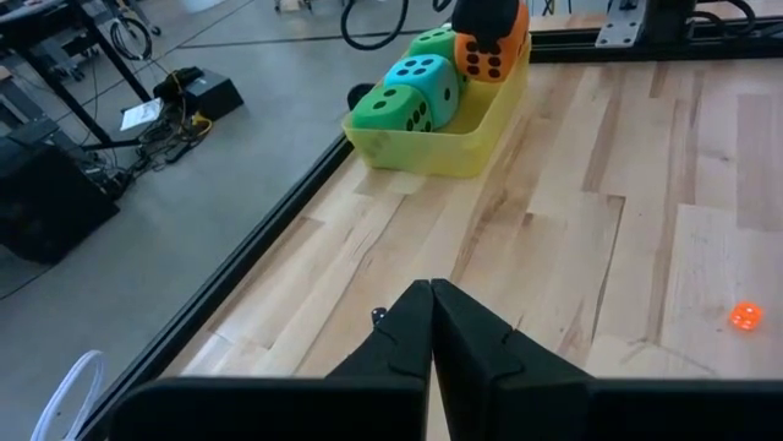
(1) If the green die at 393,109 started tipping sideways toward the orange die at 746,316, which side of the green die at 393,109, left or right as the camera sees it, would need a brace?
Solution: Right.
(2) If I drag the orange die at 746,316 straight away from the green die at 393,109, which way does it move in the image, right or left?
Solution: Right.
